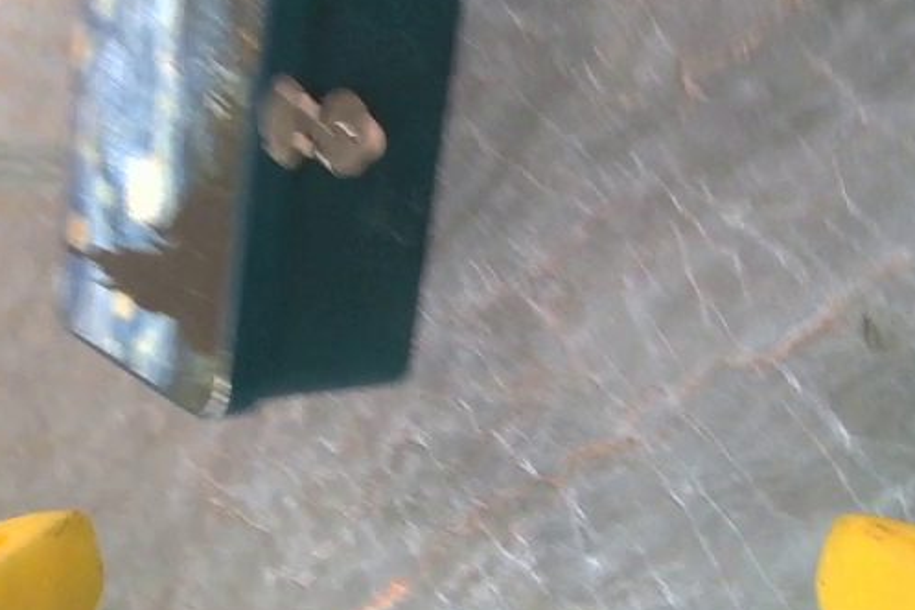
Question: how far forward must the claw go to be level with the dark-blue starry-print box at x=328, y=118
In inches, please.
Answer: Ignoring sideways offset, the dark-blue starry-print box at x=328, y=118 is ahead of the fingertips along the gripper's pointing direction by 5.4 in.

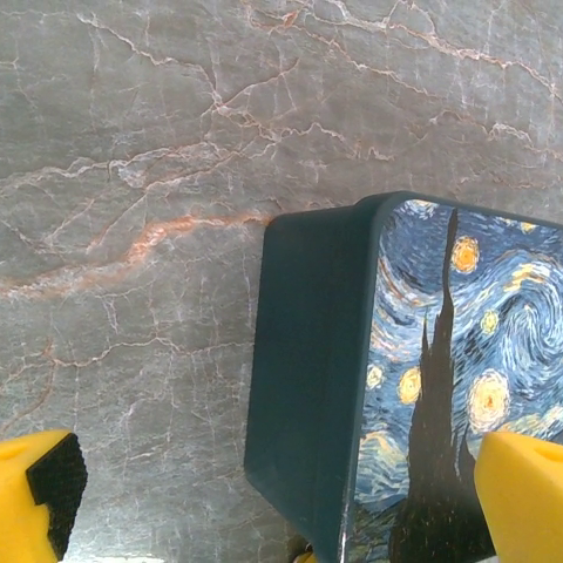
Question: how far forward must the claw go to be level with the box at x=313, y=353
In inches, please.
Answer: Ignoring sideways offset, the box at x=313, y=353 is ahead of the fingertips along the gripper's pointing direction by 2.5 in.

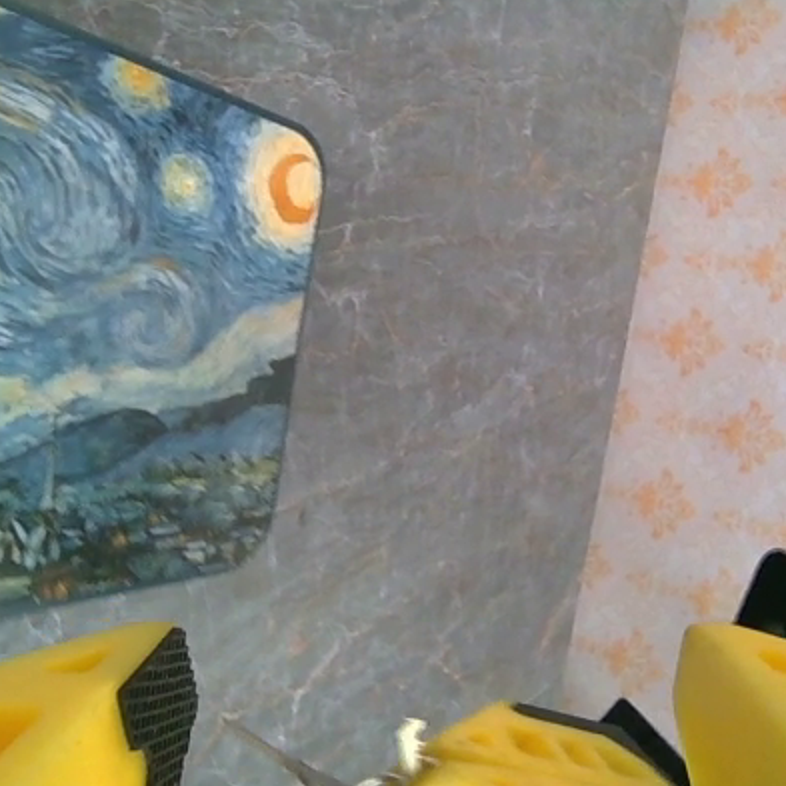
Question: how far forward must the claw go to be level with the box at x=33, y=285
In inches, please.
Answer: Ignoring sideways offset, the box at x=33, y=285 is ahead of the fingertips along the gripper's pointing direction by 3.4 in.

